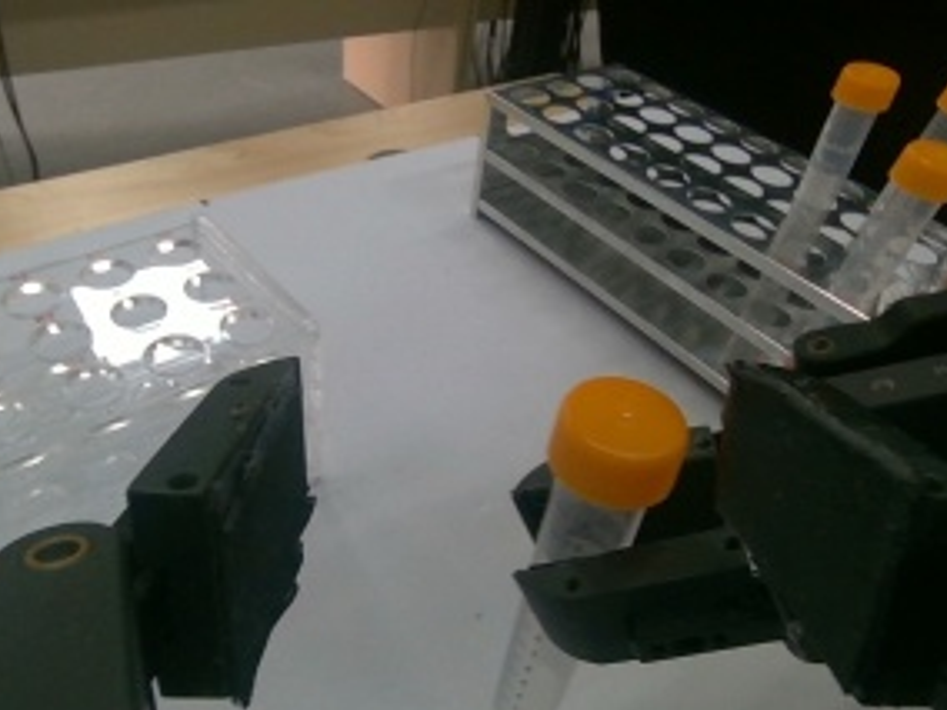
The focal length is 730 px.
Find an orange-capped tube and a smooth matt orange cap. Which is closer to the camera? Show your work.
Orange-capped tube: pixel (618, 441), depth ≈ 11.2 cm
Smooth matt orange cap: pixel (931, 168), depth ≈ 22.8 cm
Comparison: 11.2 < 22.8
Answer: orange-capped tube
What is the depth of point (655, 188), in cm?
31.3
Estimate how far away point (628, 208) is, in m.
0.357
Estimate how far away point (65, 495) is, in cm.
20.3
